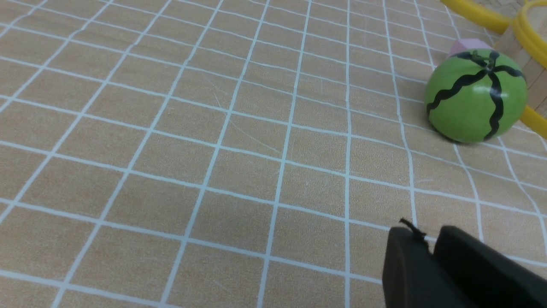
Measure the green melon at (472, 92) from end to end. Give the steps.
Actual size ≈ 7.3 cm
Edge pixels: (443, 62), (508, 129)
Apparent size = √((508 − 443)² + (129 − 62)²) = 93 px
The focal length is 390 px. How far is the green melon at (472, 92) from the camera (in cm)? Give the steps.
Distance from the camera = focal length × actual size ÷ apparent size = 390 × 7.3 ÷ 93 = 30.6 cm
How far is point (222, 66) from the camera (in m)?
0.34
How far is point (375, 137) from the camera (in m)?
0.32
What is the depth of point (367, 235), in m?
0.25
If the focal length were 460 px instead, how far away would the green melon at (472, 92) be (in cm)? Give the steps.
Distance from the camera = focal length × actual size ÷ apparent size = 460 × 7.3 ÷ 93 = 36.1 cm
